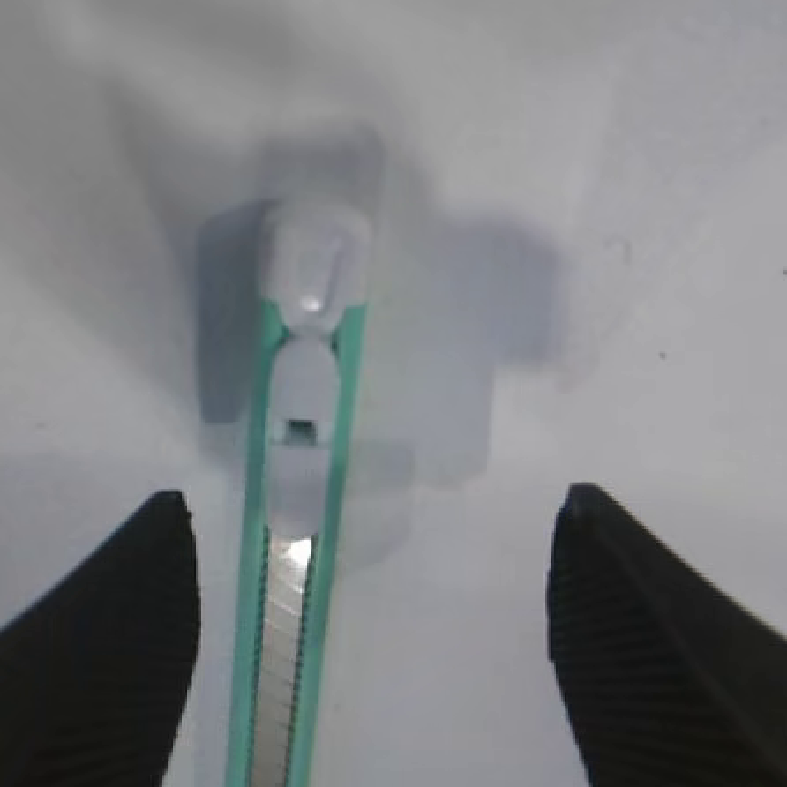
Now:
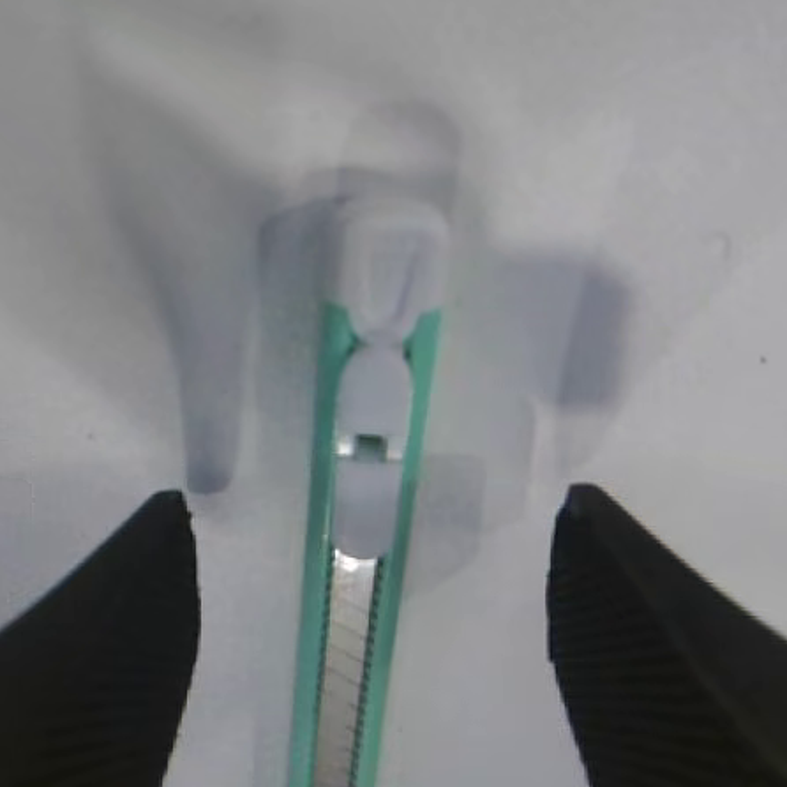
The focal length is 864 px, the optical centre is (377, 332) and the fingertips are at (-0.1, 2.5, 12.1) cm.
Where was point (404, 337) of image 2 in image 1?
[331, 330]
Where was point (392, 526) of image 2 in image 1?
[323, 507]
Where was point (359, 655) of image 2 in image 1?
[294, 633]
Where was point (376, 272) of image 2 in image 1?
[304, 269]
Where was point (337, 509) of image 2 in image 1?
[272, 491]
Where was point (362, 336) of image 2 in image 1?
[292, 328]
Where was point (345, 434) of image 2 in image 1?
[277, 420]
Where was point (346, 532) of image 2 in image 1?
[280, 513]
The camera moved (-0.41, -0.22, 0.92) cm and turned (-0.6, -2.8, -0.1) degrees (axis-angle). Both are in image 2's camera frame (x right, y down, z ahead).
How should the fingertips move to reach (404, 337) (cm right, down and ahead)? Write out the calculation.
In image 1: (331, 330)
Lens distortion: small
Without the rotation = (331, 330) rotated by (0.6, 2.8, 0.1) degrees = (373, 321)
Shift in x = 373 − 404 = -31 px
Pixels from centre = 373 − 377 = -4 px
Depth = (focal length × move right − pixels from centre × move ahead) ÷ shift = (864 × (-0.41) − (-4) × 0.92) ÷ (-31) = (-354.24 − (-3.68)) ÷ (-31) = -350.56 ÷ (-31) = 11.3 cm
Right of the camera = (x − centre x) × depth ÷ focal length = (404 − 377) × 11.3 ÷ 864 = 0.4 cm
Down from the camera = (y − centre y) × depth ÷ focal length = (337 − 332) × 11.3 ÷ 864 = 0.1 cm
Offset = (right, down, depth) − fingertips = (0.4, 0.1, 11.3) − (-0.1, 2.5, 12.1) = (0.5, -2.4, -0.8) cm
Between the fingers? no
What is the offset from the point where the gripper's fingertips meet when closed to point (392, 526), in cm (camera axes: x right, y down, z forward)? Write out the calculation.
In image 1: (323, 507)
Lens distortion: small
Without the rotation = (323, 507) rotated by (0.6, 2.8, 0.1) degrees = (365, 497)
Shift in y = 497 − 526 = -29 px
Pixels from centre = 497 − 332 = 165 px
Depth = (focal length × move down − pixels from centre × move ahead) ÷ shift = (864 × (-0.22) − 165 × 0.92) ÷ (-29) = (-190.08 − 151.8) ÷ (-29) = -341.88 ÷ (-29) = 11.8 cm
Right of the camera = (x − centre x) × depth ÷ focal length = (392 − 377) × 11.8 ÷ 864 = 0.2 cm
Down from the camera = (y − centre y) × depth ÷ focal length = (526 − 332) × 11.8 ÷ 864 = 2.6 cm
Offset = (right, down, depth) − fingertips = (0.2, 2.6, 11.8) − (-0.1, 2.5, 12.1) = (0.3, 0.1, -0.3) cm
Between the fingers? yes
